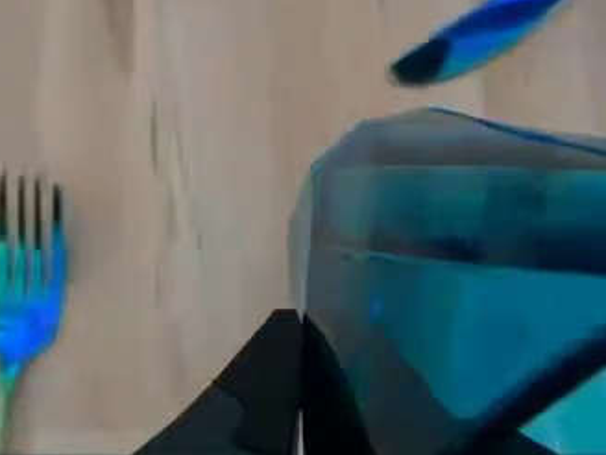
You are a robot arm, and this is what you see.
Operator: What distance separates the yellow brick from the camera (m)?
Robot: There isn't a yellow brick in this view.
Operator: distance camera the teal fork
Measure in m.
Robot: 0.203 m.
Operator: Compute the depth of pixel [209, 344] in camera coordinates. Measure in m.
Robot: 0.214 m.
